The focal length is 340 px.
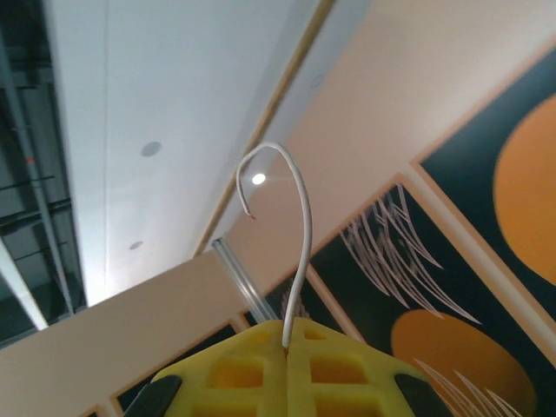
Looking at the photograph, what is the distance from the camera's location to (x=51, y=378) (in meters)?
0.705

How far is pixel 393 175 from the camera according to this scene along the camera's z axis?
537mm

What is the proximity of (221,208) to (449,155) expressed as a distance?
128.99 inches

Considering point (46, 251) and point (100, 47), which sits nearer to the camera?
point (100, 47)

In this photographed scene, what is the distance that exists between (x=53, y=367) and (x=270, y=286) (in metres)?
0.512

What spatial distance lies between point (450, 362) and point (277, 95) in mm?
2322

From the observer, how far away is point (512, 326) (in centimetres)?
47.9

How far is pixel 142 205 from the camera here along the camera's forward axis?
2781 mm

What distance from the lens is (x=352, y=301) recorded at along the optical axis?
0.705m

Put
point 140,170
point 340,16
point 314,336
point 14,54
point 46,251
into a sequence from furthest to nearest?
point 46,251
point 140,170
point 340,16
point 14,54
point 314,336

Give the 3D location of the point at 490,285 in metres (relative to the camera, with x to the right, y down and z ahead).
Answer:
(0.302, 0.104, 0.483)

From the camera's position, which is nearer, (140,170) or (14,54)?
(14,54)

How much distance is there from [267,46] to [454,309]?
197.6 centimetres

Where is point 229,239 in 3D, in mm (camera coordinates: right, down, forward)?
(-137, 78, 984)

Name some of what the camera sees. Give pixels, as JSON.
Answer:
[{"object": "white cable", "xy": [306, 244]}]

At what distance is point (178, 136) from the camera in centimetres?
231.0

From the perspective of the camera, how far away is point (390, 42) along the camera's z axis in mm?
471

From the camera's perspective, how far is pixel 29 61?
69.18 inches
